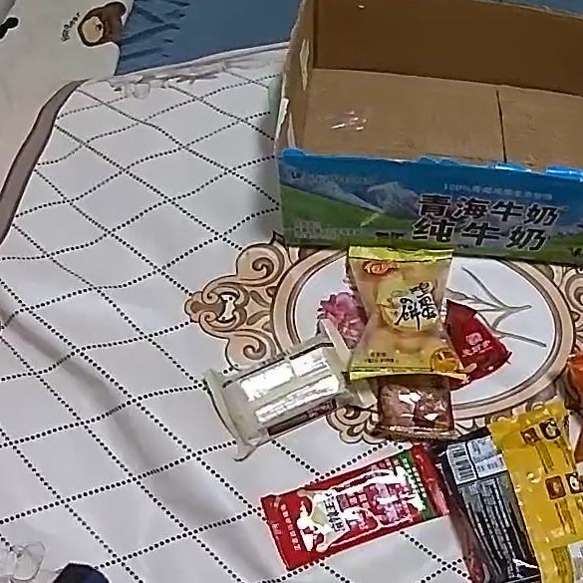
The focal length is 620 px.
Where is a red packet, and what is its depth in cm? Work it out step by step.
Pixel: (351, 516)
Edge pixels: (271, 536), (437, 477)
Span in the image = sqrt((437 - 271)**2 + (536 - 477)**2) = 176 px
Real span ~ 12.2 cm
Distance from the camera = focal length * real span / span in the image = 620 * 12.2 / 176 = 43.0 cm
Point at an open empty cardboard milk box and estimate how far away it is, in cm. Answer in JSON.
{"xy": [460, 113], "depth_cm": 53.9}
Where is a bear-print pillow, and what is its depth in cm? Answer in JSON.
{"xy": [37, 23], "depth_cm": 102.6}
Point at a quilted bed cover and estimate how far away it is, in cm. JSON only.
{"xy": [117, 332], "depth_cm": 43.0}
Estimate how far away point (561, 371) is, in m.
0.449
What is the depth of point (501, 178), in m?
0.390
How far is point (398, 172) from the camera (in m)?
0.390
